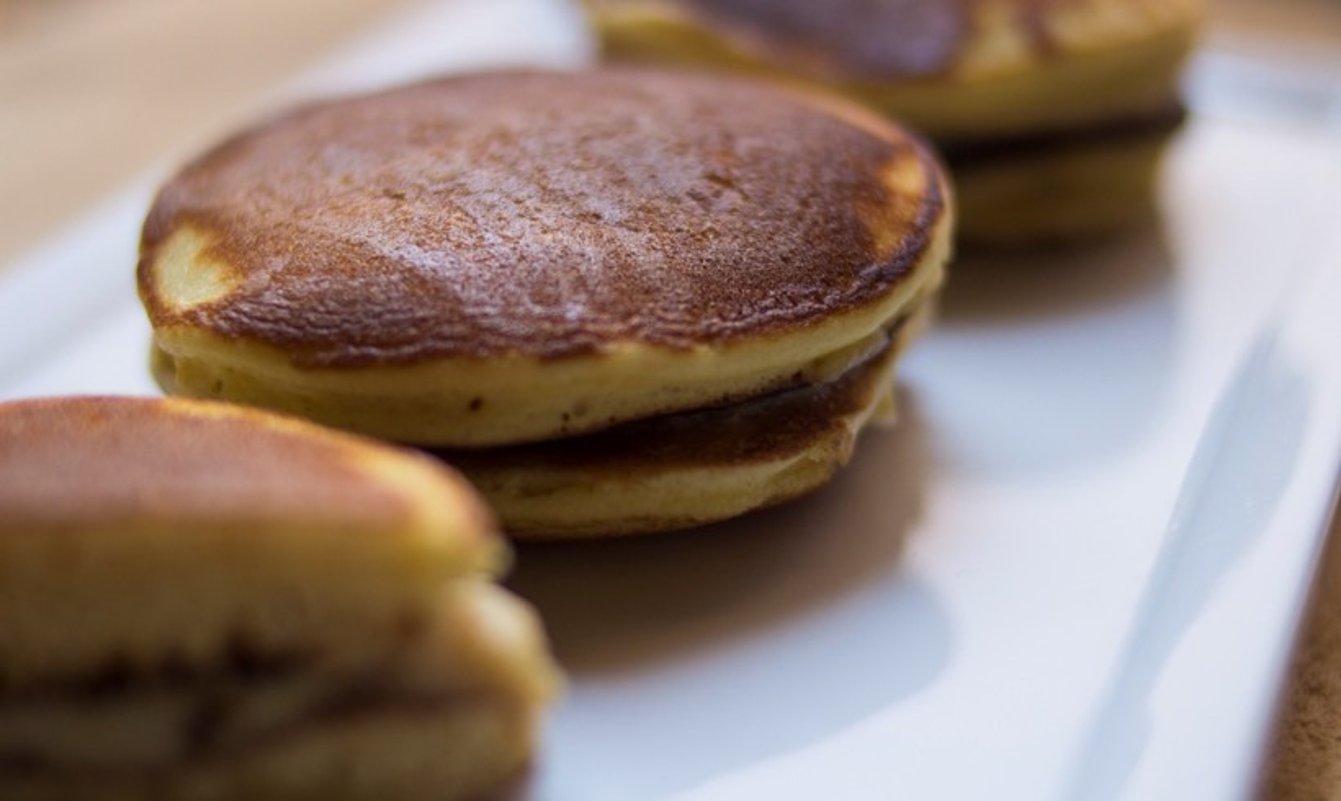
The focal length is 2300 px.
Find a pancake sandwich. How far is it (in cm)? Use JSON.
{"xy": [545, 260], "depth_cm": 25.1}
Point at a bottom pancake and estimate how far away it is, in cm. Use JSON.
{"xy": [689, 460], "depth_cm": 25.0}
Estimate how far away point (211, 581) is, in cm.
20.4
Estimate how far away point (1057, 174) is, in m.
0.337
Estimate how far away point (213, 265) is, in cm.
25.7
